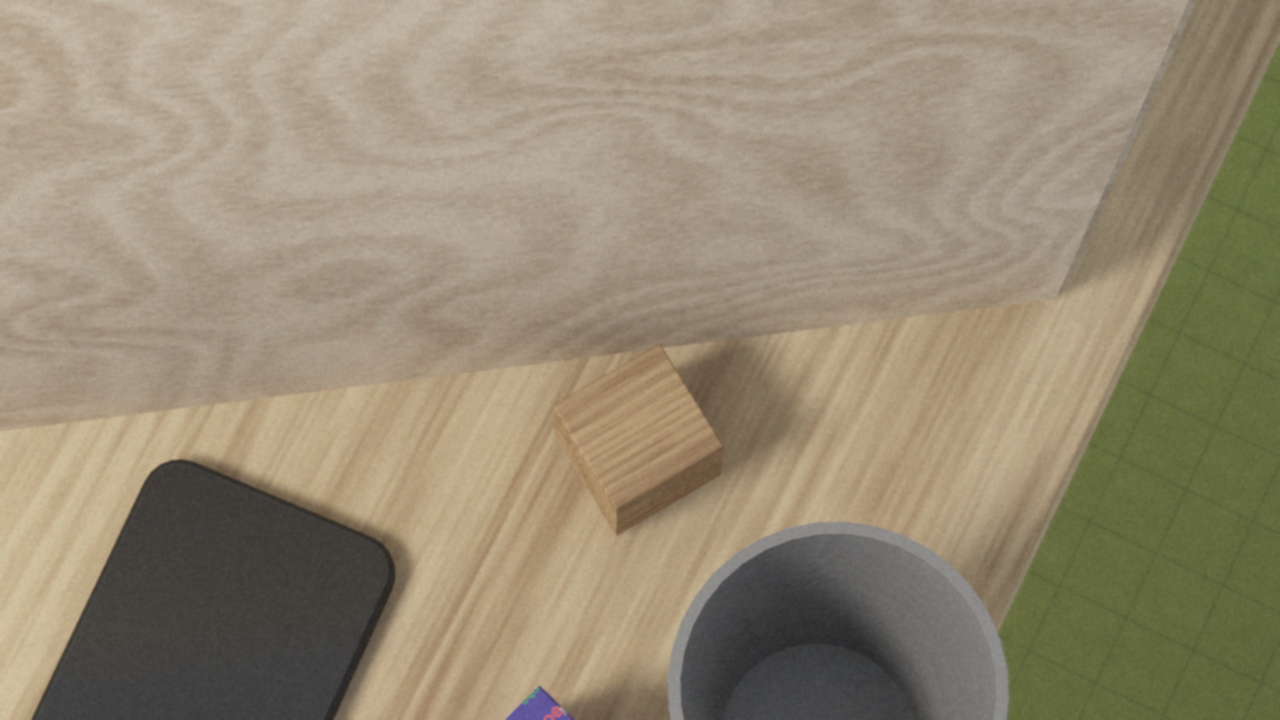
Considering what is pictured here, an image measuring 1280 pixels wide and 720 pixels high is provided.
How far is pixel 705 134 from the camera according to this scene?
789 millimetres

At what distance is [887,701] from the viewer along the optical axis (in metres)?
0.93

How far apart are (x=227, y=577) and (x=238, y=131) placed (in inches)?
8.44

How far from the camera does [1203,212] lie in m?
1.71

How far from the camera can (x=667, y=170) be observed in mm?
810

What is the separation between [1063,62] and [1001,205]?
0.332 ft

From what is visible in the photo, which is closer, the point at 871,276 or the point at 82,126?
the point at 82,126

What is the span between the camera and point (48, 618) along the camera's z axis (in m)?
0.94

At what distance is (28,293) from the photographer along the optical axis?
2.739 ft

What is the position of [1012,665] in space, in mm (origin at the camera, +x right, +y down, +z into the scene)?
(172, 141, 1647)

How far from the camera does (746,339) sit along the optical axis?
958 mm

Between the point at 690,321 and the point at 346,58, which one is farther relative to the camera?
the point at 690,321

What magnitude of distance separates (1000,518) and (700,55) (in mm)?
247

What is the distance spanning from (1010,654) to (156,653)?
783mm

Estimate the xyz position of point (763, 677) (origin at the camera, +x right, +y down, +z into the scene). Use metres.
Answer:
(0.032, 0.083, 0.930)

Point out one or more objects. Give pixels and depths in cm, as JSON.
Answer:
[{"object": "block", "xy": [638, 439], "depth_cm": 91.8}]

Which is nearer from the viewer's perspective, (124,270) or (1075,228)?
(124,270)

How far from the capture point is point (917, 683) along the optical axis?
0.92 metres
